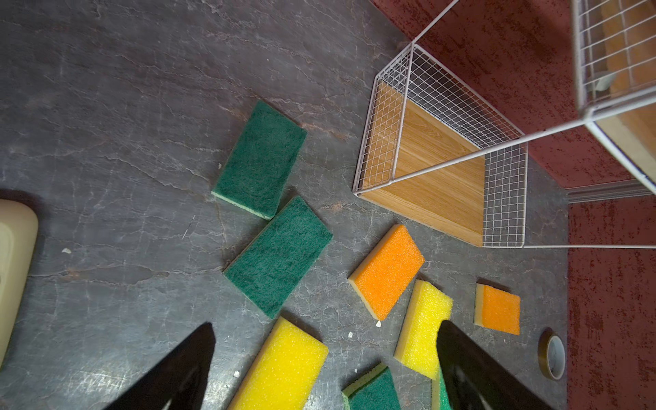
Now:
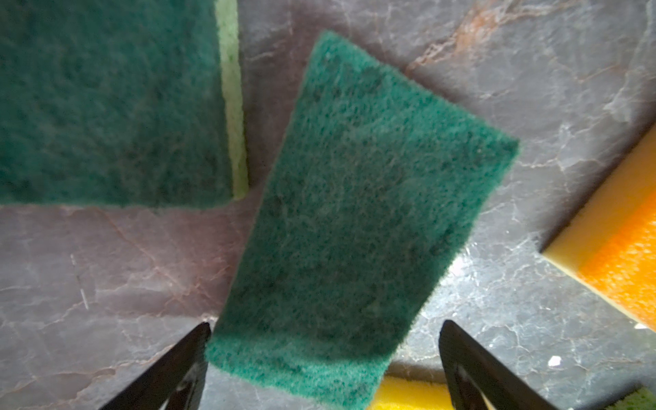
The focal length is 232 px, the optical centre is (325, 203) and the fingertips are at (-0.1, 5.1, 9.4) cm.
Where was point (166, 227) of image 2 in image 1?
[236, 220]
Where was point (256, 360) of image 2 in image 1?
[244, 278]
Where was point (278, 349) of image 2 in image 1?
[254, 275]
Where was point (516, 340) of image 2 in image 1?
[338, 317]
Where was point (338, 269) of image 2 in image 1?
[283, 252]
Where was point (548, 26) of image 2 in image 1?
[351, 213]
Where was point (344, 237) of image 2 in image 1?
[288, 243]
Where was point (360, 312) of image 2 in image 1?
[284, 271]
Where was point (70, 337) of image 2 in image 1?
[163, 248]
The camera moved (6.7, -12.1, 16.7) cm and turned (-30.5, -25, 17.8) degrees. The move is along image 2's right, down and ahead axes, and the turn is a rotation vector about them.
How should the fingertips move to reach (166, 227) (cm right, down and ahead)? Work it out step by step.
Match in image 1: (236, 220)
Lens distortion: small
Without the rotation = (236, 220) rotated by (30.5, 25, -17.8) degrees = (328, 104)
Shift in x = 328 - 166 = 162 px
Pixels from centre = 328 - 325 = 3 px
Depth = (focal length × move right - pixels from centre × move ahead) / shift = (232 × 6.7 - 3 × 16.7) / 162 = (1554.4 - 50.1) / 162 = 1504.3 / 162 = 9.3 cm
Right of the camera = (x - centre x) × depth / focal length = (166 - 325) × 9.3 / 232 = -6.4 cm
Down from the camera = (y - centre y) × depth / focal length = (227 - 203) × 9.3 / 232 = 1.0 cm
From the fingertips = (right, down, depth) - fingertips = (-6.4, 1.0, 9.3) - (-0.1, 5.1, 9.4) = (-6.3, -4.1, -0.1) cm
Would the fingertips close on that exact spot? no
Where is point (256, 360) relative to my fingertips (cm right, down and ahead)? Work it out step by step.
Match in image 1: (244, 278)
Lens distortion: small
Without the rotation = (244, 278) rotated by (30.5, 25, -17.8) degrees = (356, 155)
Shift in y = 155 - 360 = -205 px
Pixels from centre = 155 - 203 = -48 px
Depth = (focal length × move down - pixels from centre × move ahead) / shift = (232 × (-12.1) - (-48) × 16.7) / (-205) = (-2807.2 - (-801.6)) / (-205) = -2005.6 / (-205) = 9.8 cm
Right of the camera ≈ -2.9 cm
Down from the camera ≈ 6.3 cm
From the fingertips = (right, down, depth) - fingertips = (-2.9, 6.3, 9.8) - (-0.1, 5.1, 9.4) = (-2.8, 1.2, 0.4) cm
Would the fingertips close on that exact spot? maybe
